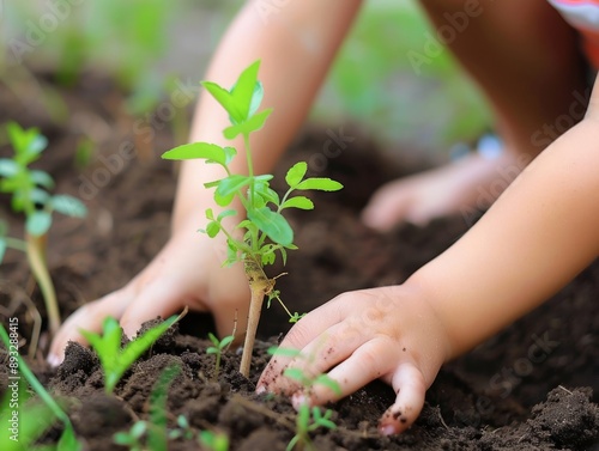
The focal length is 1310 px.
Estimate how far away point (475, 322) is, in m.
0.77
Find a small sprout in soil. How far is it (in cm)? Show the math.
Pixel: (252, 195)
Edge pixels: (240, 75), (247, 375)
Apparent size = √((247 − 240)² + (375 − 75)²) = 300 px
True size ≈ 15.5 cm
Distance from the camera = focal length × true size / apparent size = 1310 × 15.5 / 300 = 67.7 cm
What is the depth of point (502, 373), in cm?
94.8
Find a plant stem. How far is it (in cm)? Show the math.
Pixel: (254, 308)
Edge pixels: (246, 376), (256, 262)
Apparent size = √((256 − 246)² + (376 − 262)²) = 114 px
True size ≈ 6.2 cm
Distance from the camera = focal length × true size / apparent size = 1310 × 6.2 / 114 = 71.2 cm
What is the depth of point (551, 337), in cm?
97.7
